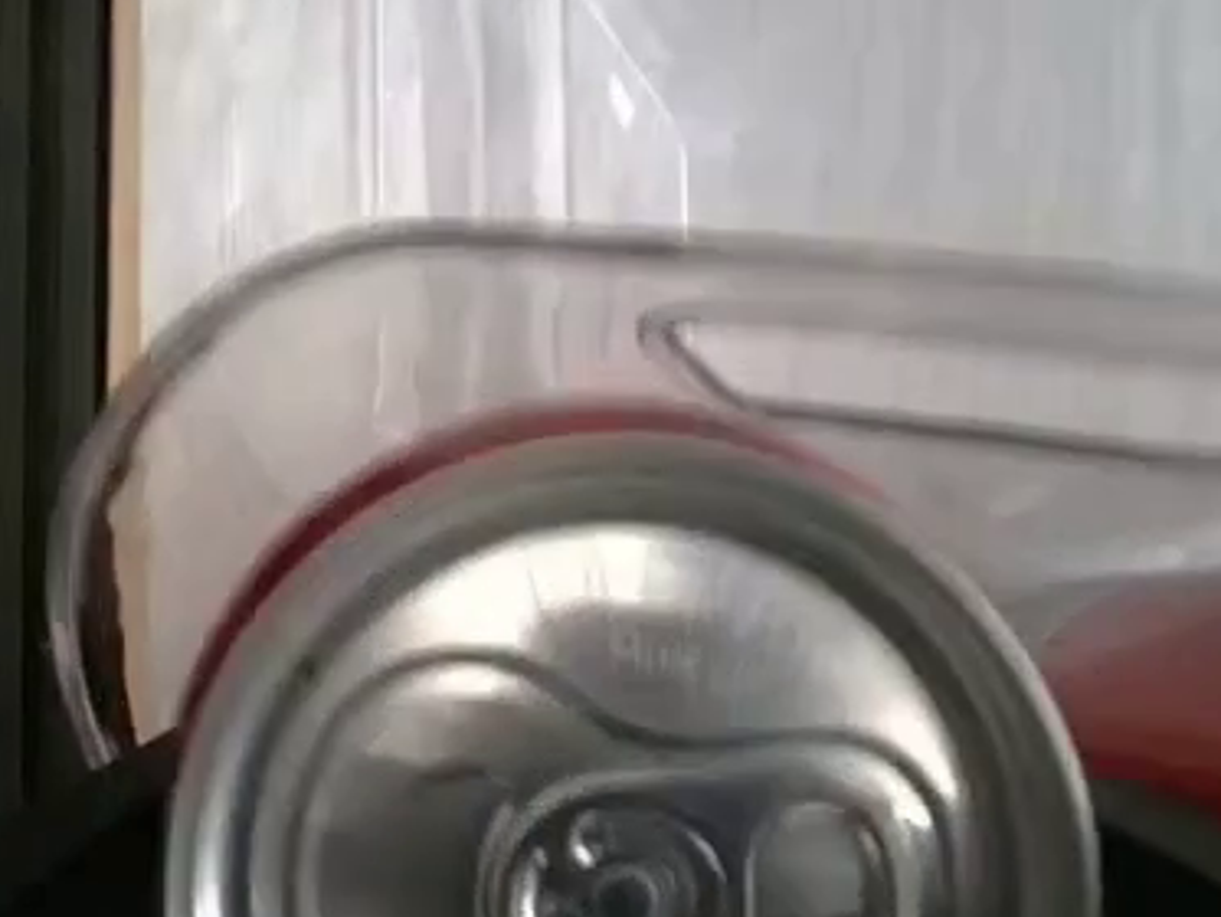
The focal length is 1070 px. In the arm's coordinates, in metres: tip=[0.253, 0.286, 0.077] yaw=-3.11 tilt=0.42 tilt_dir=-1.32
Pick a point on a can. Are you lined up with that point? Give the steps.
Can: at (636, 849)
Spot straight below the gripper: (579, 770)
Offset right in the picture ≈ 0.004 m
Offset up in the picture ≈ -0.002 m
Picture right, in the arm's axes = (cos(yaw), sin(yaw)) = (cos(-3.11), sin(-3.11)) = (-1.000, -0.032)
Picture up, in the arm's axes = (-sin(yaw), cos(yaw)) = (0.032, -1.000)
Move = offset right × picture right + offset up × picture up = 0.004 × (-1.000, -0.032) + (-0.002) × (0.032, -1.000) = (-0.004, 0.002) m
Goal = tip + move = (0.253, 0.286) + (-0.004, 0.002) = (0.249, 0.288) m
Length of the move = √((-0.004)² + 0.002²) = 0.004 m
Lined up (within 0.02 m)? 0.004 < 0.02, so yes
